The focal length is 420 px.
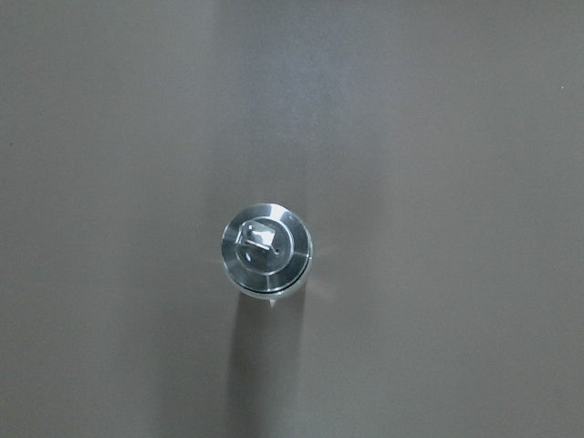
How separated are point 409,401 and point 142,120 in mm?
374

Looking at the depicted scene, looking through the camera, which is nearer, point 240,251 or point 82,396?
point 240,251

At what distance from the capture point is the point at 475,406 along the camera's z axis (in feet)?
1.274

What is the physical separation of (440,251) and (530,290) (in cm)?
9.4

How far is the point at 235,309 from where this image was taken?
15.67 inches

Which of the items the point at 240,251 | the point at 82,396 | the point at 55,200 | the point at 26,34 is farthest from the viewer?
the point at 26,34

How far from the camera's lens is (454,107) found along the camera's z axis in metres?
0.437

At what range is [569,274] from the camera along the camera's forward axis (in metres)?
0.411

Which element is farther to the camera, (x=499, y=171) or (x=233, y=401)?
(x=499, y=171)

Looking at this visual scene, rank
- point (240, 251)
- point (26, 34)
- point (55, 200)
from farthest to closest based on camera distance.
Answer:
point (26, 34)
point (55, 200)
point (240, 251)

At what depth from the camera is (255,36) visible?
0.444m

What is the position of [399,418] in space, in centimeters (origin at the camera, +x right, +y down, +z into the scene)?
(9.7, 18.4, 38.5)

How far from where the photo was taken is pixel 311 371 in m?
0.390

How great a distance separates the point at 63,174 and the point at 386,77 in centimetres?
34.1

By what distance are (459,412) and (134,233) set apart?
0.348 metres

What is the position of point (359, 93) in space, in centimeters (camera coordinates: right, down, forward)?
(6.8, -12.9, 43.7)

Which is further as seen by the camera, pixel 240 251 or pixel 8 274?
pixel 8 274

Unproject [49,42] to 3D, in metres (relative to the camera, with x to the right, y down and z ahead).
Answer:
(-0.253, -0.183, 0.437)

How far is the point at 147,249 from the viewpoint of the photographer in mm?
405

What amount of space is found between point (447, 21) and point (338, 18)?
0.118 m

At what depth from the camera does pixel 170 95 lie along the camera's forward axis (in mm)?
431

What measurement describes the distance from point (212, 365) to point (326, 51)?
33.4cm

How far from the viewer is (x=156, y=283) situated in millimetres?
400
